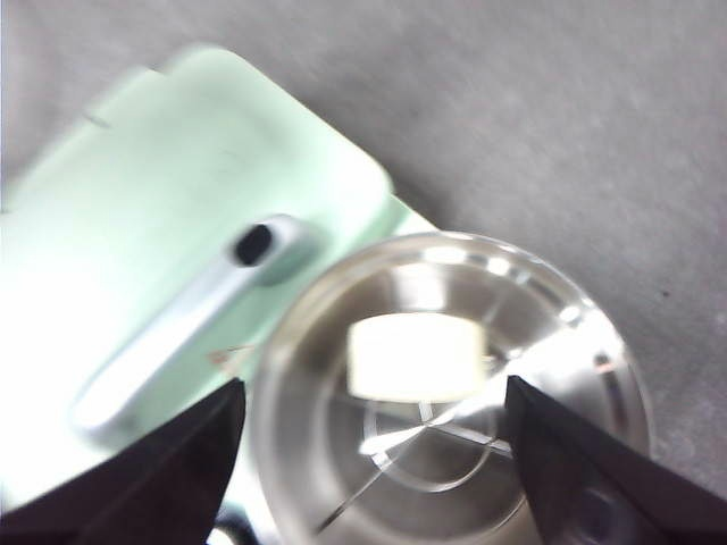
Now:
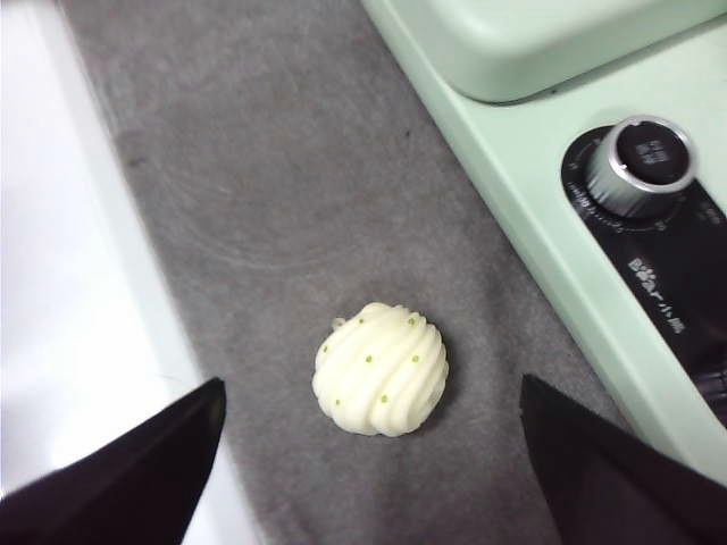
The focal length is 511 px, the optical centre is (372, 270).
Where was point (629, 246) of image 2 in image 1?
out of view
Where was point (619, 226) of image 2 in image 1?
out of view
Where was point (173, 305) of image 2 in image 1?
out of view
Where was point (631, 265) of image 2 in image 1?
out of view
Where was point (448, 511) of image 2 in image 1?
out of view
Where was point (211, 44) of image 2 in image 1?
out of view
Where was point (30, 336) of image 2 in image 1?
out of view
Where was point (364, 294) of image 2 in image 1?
out of view
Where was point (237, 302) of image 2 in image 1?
out of view
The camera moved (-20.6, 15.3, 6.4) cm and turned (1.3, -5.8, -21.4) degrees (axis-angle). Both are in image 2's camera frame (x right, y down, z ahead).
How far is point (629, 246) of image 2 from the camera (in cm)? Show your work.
Same point in image 1: out of view, so can't triangulate
Depth by eye ≈ 19.1 cm
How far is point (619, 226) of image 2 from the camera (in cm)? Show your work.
Same point in image 1: out of view, so can't triangulate
Depth by eye ≈ 19.3 cm
